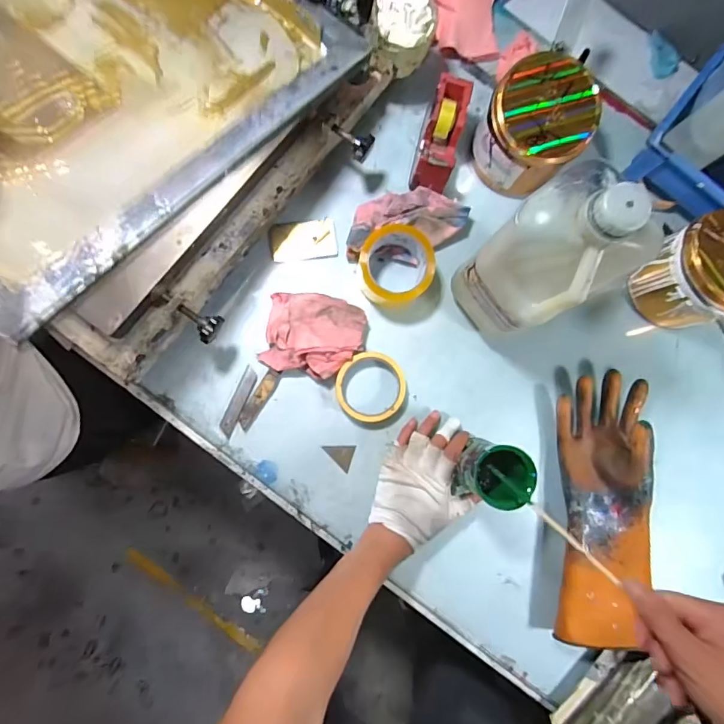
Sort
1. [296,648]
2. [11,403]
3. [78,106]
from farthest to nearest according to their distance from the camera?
1. [11,403]
2. [78,106]
3. [296,648]

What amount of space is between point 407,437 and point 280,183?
377 millimetres

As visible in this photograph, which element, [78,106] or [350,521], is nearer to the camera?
[78,106]

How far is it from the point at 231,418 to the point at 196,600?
98.7 centimetres

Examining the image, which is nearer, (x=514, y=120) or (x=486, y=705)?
(x=514, y=120)

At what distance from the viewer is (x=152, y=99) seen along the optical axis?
466 millimetres

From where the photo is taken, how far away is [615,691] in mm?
589

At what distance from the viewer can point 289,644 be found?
0.358 metres

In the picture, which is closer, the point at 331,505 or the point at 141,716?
the point at 331,505

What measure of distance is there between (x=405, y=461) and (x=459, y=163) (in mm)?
442

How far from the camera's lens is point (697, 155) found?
2.086 ft

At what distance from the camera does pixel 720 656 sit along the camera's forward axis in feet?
1.072

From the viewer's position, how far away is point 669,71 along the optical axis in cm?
71.7

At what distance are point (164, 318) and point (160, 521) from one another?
3.277 feet

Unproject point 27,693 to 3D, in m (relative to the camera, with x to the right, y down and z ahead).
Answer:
(-0.938, 0.929, 1.273)

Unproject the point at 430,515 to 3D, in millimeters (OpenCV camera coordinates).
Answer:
(86, 193, 572)

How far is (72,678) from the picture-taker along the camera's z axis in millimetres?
1298

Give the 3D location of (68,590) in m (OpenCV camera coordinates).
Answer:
(-0.865, 0.671, 1.337)

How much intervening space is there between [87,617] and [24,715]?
27.9 centimetres

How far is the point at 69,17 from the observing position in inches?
18.81

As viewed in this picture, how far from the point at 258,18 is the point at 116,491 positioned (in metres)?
1.287

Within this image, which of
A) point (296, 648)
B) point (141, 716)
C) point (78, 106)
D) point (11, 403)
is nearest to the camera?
point (296, 648)

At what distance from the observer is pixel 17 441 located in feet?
1.924
